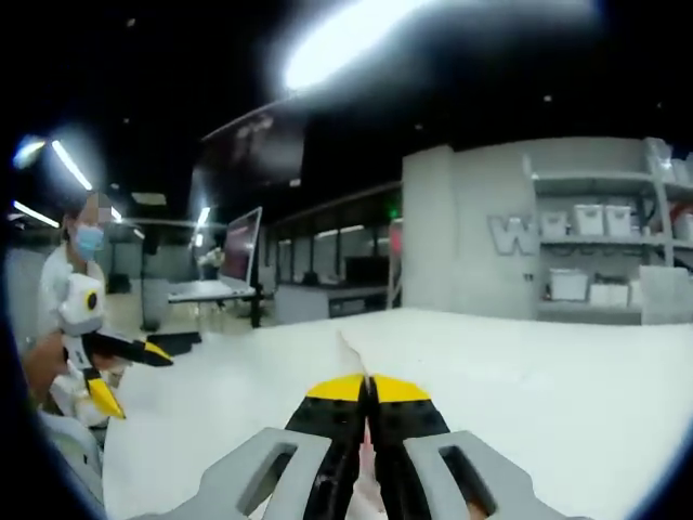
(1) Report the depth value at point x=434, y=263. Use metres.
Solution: 2.706 metres
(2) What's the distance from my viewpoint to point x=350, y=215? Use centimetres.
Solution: 404.1 centimetres
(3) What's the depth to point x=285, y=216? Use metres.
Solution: 4.804 metres
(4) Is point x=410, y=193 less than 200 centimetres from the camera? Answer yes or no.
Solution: No
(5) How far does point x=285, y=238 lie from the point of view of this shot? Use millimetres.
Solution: 4730 millimetres
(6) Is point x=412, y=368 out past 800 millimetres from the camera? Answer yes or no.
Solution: No
